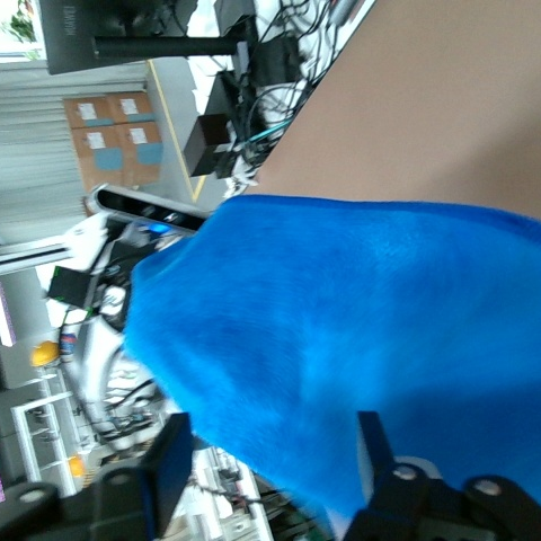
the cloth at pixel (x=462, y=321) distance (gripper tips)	9.2 centimeters.
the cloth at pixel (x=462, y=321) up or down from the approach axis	Up.
